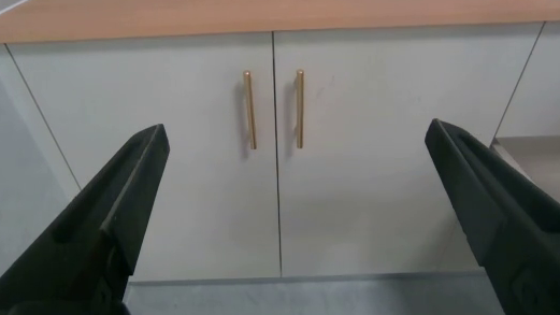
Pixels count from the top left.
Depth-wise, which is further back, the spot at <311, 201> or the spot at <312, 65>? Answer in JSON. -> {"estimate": "spot at <311, 201>"}
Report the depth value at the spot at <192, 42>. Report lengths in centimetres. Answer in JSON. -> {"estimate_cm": 51.5}
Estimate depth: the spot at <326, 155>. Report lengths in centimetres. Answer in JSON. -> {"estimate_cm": 66.8}
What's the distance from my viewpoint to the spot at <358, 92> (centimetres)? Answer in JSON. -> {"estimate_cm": 58.1}
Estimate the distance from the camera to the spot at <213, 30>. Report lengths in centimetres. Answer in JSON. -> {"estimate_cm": 49.7}
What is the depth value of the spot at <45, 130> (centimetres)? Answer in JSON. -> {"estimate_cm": 61.2}
